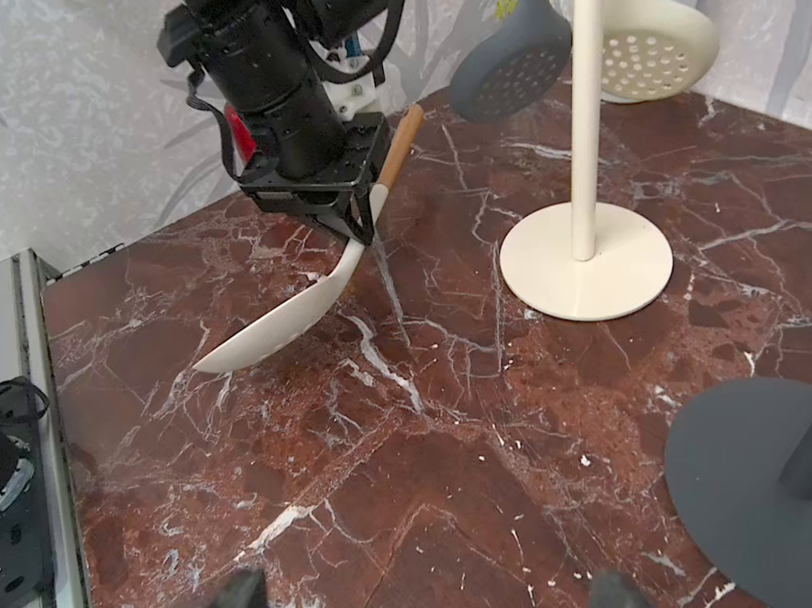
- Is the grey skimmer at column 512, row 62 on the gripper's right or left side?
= right
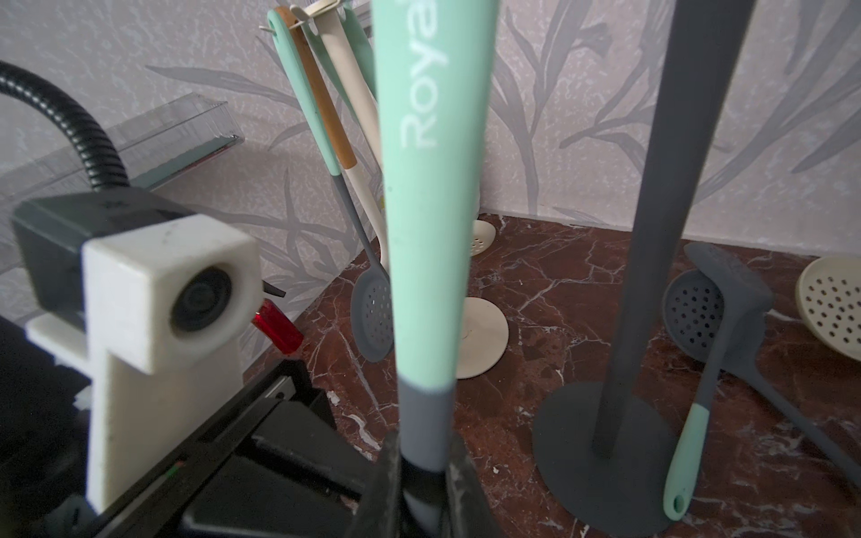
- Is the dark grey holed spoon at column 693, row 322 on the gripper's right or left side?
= right
